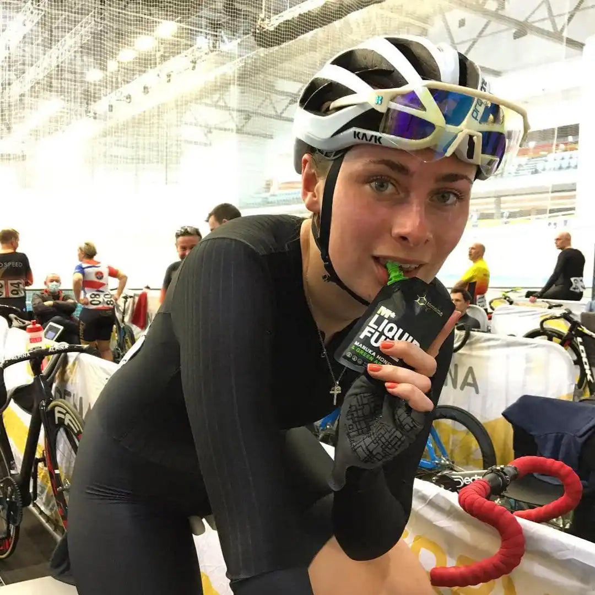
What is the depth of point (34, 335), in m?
2.758
